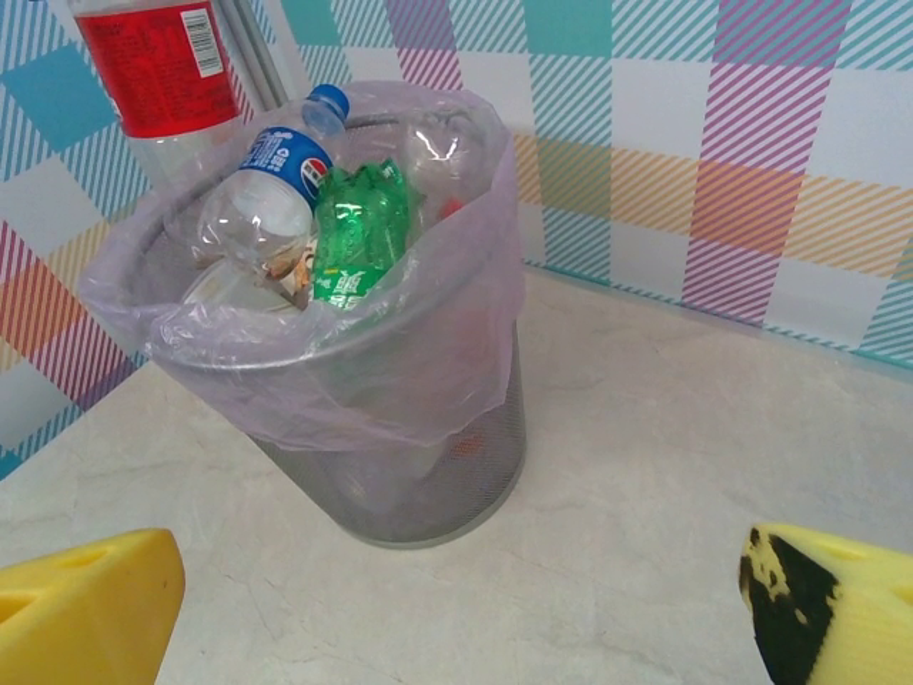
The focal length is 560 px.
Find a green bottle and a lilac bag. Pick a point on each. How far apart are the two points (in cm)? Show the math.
Green bottle: at (350, 229), depth ≈ 34.1 cm
Lilac bag: at (428, 356), depth ≈ 29.9 cm
Difference in the image plane ≈ 9.1 cm
Depth difference = 34.1 − 29.9 = 4.2 cm
Distance = √(difference in the image plane² + depth difference²) = √(9.1² + 4.2²) = 10.0 cm
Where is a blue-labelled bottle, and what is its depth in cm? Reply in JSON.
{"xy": [264, 171], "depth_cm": 34.0}
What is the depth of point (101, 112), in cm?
65.8
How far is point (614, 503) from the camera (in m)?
0.481
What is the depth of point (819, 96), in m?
0.430
